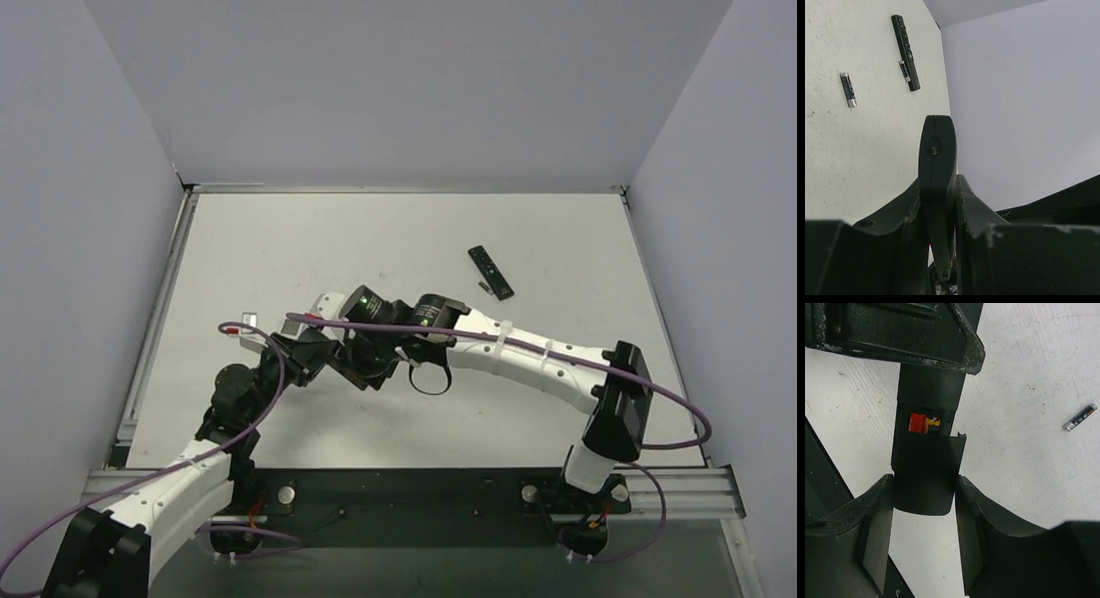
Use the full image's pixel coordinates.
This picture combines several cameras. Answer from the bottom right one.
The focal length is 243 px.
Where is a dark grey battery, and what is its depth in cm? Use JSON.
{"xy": [1079, 417], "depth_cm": 29.2}
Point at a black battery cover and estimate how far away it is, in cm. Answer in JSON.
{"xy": [927, 475], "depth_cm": 13.9}
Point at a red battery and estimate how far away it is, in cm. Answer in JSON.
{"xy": [917, 421], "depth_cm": 14.9}
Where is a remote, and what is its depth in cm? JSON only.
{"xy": [930, 389], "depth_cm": 13.8}
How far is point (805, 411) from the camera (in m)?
0.295
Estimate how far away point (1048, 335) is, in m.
0.274
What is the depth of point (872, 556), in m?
0.080
